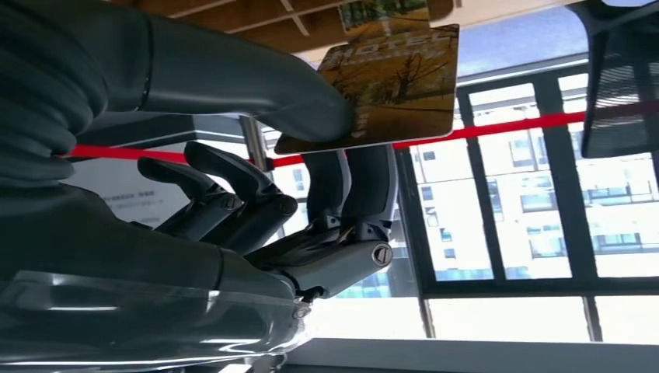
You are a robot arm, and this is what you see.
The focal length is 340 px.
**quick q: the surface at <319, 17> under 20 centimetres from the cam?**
no

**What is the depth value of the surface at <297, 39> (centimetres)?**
Looks like 31 centimetres.

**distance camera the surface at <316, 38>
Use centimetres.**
It's about 30 centimetres away.

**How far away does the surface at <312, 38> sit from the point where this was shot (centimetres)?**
Depth: 30 centimetres.

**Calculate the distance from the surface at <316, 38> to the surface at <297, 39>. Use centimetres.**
~2 centimetres

